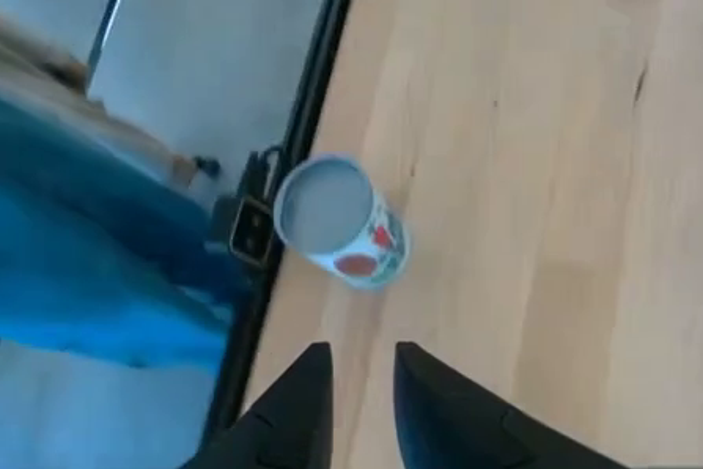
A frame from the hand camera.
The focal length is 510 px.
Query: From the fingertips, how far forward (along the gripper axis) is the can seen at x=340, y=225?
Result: ~20.4 centimetres
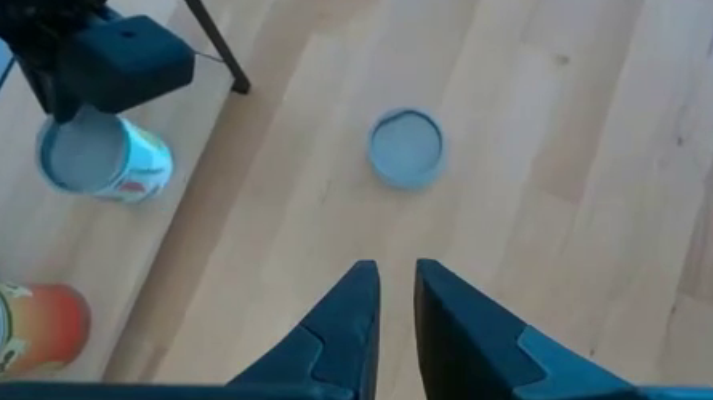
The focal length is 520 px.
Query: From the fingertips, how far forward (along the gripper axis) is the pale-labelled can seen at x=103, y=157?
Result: ~24.8 centimetres
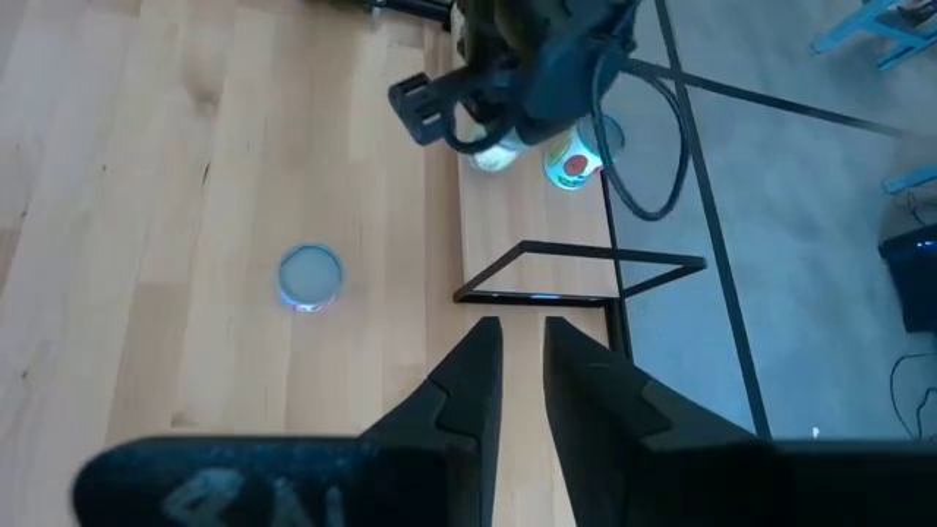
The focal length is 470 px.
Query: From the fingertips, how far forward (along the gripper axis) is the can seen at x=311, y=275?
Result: ~34.5 centimetres
